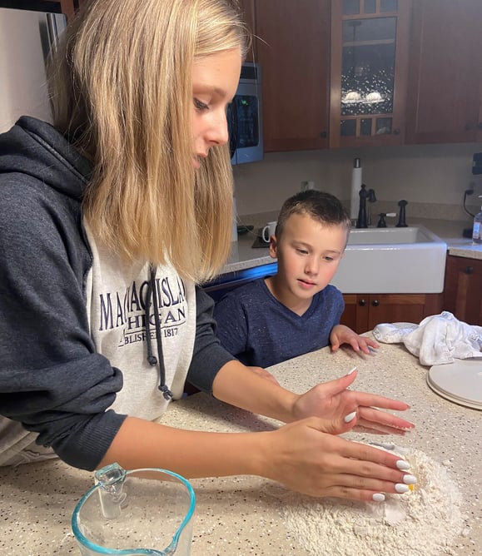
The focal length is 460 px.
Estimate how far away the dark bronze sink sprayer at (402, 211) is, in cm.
255.3
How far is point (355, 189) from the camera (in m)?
2.64
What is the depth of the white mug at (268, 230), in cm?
227.9
